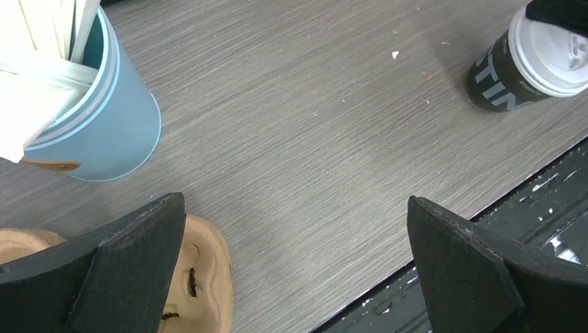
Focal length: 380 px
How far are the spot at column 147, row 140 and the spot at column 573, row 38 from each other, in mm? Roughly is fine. roughly 375mm
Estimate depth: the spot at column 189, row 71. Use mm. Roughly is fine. roughly 373mm
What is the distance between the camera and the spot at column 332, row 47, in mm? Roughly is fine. roughly 401mm
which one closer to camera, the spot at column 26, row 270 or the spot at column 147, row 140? the spot at column 26, row 270
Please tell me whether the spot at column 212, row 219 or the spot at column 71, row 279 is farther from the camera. the spot at column 212, row 219
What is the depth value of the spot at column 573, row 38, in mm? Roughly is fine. roughly 312mm
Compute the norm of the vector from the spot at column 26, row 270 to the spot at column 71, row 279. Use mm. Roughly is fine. roughly 8mm
